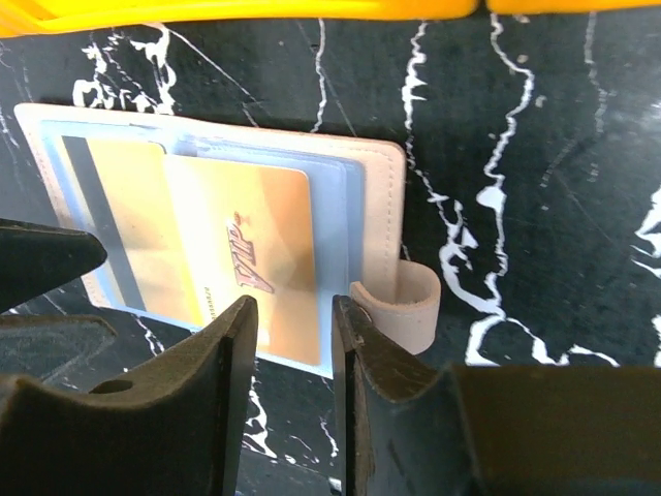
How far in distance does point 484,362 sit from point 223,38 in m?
0.137

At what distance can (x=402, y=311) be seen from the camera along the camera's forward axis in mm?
137

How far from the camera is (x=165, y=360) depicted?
8.8cm

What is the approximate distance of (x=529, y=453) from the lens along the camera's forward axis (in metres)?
0.031

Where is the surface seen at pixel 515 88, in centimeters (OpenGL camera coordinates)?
(4.5, 3.9, -11.0)

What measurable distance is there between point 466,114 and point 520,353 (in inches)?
3.27

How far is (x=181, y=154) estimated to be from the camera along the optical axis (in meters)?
0.156

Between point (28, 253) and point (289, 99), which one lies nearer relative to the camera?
point (289, 99)

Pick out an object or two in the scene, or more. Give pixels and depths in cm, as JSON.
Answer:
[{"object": "lettered card", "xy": [253, 258], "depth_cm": 16.7}, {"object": "card holder", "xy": [372, 196], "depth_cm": 13.6}, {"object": "striped card", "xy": [119, 222], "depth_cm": 18.6}]

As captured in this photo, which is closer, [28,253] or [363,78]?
[363,78]

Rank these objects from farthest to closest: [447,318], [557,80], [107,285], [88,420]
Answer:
1. [107,285]
2. [447,318]
3. [557,80]
4. [88,420]

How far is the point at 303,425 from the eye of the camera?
0.752ft

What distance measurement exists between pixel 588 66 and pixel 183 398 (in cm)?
10.9

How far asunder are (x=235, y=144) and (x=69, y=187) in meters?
0.090

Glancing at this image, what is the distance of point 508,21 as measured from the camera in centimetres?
10.3

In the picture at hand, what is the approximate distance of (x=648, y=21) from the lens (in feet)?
0.308

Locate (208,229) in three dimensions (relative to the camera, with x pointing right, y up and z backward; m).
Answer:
(-0.047, 0.007, -0.169)

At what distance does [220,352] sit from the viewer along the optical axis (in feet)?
0.326
